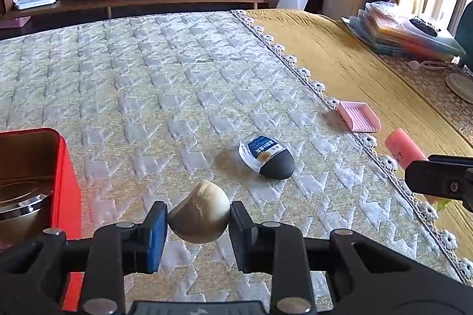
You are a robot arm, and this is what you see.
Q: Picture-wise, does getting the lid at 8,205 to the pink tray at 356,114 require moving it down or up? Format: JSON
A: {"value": "up"}
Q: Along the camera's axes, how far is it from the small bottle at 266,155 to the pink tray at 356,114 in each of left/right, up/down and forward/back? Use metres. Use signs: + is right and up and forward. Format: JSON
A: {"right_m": 0.125, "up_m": 0.041, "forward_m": 0.071}
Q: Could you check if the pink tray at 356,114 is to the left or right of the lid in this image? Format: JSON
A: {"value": "right"}
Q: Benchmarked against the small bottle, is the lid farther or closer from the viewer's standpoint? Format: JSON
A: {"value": "closer"}
